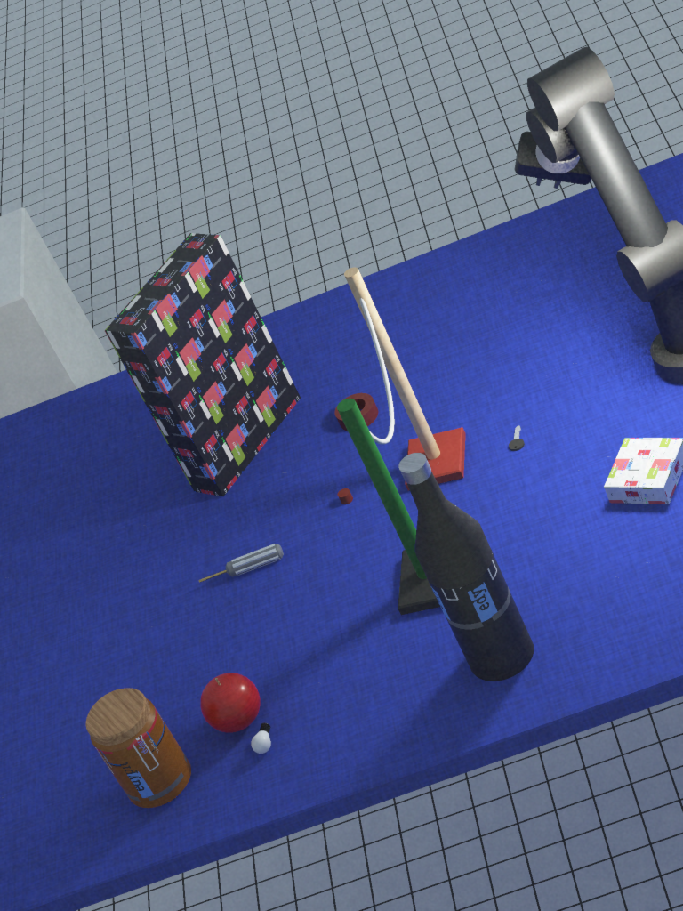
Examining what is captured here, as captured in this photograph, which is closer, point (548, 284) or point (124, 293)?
point (548, 284)

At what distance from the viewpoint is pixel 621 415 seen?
251.1 cm

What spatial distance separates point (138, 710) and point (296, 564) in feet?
1.196

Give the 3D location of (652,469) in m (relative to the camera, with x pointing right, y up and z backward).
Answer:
(0.364, -0.016, -2.374)

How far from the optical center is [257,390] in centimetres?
271.0

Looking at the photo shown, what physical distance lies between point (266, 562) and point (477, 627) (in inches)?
16.50

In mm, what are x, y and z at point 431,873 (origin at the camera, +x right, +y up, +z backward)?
(135, -624, -3027)

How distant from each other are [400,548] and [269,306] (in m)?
1.929

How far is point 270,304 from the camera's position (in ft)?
14.258

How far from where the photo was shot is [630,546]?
2332 mm

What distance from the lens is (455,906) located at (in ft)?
9.722

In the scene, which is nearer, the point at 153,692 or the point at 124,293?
the point at 153,692

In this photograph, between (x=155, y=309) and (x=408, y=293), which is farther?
(x=408, y=293)

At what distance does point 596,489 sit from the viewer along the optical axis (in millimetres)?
2426

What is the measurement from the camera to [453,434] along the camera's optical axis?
2579mm

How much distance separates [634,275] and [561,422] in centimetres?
22.2

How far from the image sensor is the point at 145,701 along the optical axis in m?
2.245
